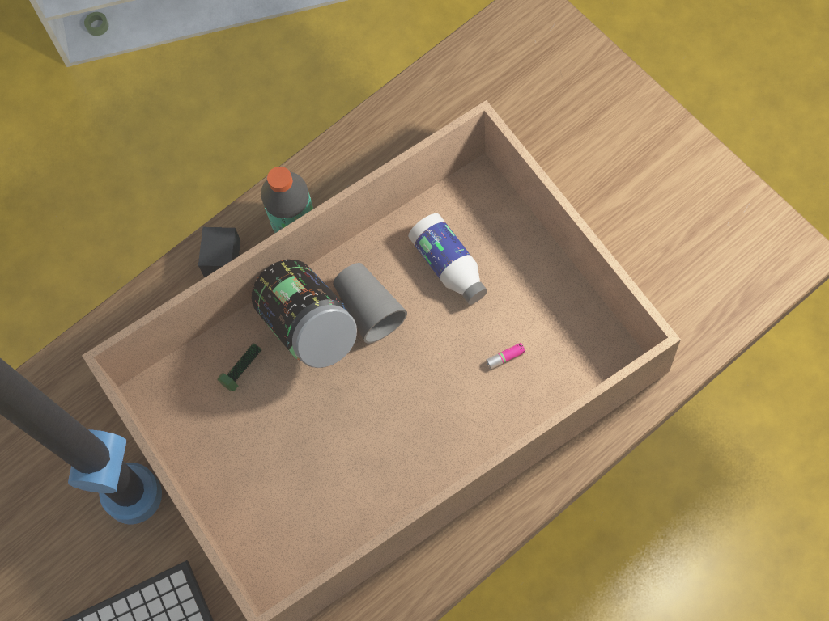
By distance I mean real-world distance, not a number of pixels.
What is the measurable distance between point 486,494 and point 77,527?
51.1 cm

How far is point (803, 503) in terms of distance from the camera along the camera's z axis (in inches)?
102.54

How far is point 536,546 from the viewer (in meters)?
2.60

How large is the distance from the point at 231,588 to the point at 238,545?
139mm

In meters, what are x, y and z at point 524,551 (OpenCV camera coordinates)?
(0.205, 0.452, 2.602)

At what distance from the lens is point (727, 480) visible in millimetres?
2628

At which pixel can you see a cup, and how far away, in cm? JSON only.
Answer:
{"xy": [368, 302], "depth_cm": 174.9}

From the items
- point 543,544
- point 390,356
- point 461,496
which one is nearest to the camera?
point 461,496

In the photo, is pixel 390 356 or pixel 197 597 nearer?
pixel 197 597

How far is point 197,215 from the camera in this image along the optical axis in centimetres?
289.4

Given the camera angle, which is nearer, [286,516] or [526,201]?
[286,516]

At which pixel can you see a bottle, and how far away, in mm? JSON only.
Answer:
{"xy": [448, 257], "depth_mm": 1778}

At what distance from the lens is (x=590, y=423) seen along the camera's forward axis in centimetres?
173.1

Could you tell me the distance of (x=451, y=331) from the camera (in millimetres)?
1795

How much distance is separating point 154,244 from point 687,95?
1160mm

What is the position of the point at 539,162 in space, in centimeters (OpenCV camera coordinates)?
(16.9, -20.1, 187.9)

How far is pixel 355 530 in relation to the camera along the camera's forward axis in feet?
5.61

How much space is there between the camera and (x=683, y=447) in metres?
2.66

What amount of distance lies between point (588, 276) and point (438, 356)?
0.721 feet
